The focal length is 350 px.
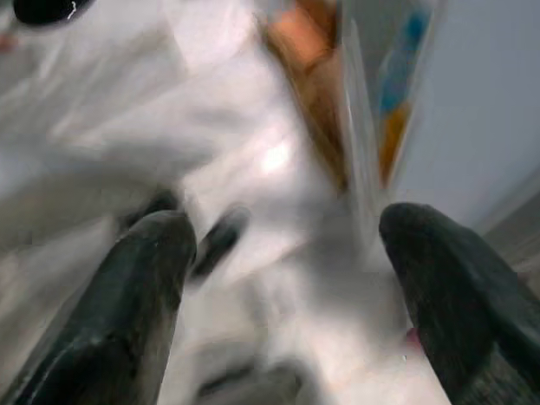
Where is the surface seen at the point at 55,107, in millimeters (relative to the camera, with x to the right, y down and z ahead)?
(-637, -283, 1030)

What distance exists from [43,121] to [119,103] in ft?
0.773

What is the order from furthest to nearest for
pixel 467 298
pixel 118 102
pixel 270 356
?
pixel 118 102
pixel 270 356
pixel 467 298

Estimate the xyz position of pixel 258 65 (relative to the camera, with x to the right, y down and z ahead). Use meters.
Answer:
(-0.031, -0.373, 0.951)

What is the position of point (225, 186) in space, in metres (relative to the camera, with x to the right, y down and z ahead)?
(-0.105, -0.039, 0.828)

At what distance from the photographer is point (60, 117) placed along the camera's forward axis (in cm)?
101.2

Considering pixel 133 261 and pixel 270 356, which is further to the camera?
pixel 270 356

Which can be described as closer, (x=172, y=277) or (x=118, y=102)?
(x=172, y=277)

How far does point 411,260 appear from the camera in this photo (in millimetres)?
84

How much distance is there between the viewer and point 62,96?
3.416 ft

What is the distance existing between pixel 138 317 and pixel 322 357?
2.185 ft

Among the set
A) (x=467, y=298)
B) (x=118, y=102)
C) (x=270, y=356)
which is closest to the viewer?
(x=467, y=298)

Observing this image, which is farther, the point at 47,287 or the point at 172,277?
the point at 47,287

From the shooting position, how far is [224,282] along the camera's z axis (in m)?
0.738

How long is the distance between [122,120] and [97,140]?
0.088m

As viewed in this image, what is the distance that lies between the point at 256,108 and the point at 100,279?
871mm

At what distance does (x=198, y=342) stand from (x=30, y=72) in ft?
3.078

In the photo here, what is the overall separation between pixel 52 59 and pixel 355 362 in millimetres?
1170

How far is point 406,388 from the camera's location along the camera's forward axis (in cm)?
62.1

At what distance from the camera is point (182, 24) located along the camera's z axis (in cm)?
108.4

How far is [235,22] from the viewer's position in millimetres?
1035

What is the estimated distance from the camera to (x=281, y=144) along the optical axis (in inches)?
33.30

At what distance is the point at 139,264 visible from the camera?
2.68 inches
